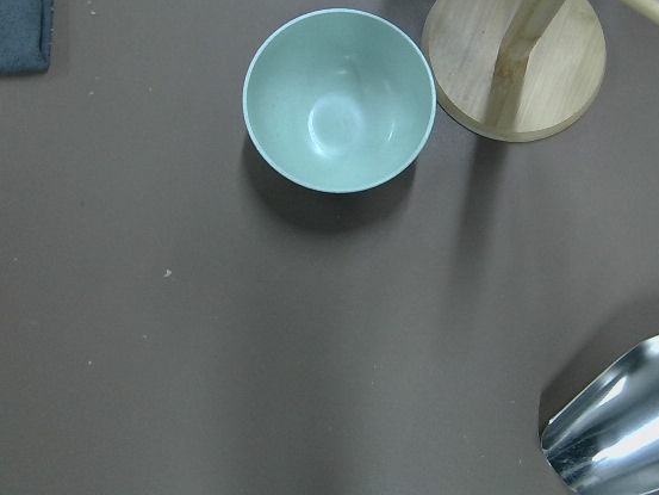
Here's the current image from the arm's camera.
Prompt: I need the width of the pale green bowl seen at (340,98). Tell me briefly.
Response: roughly 5.3 inches

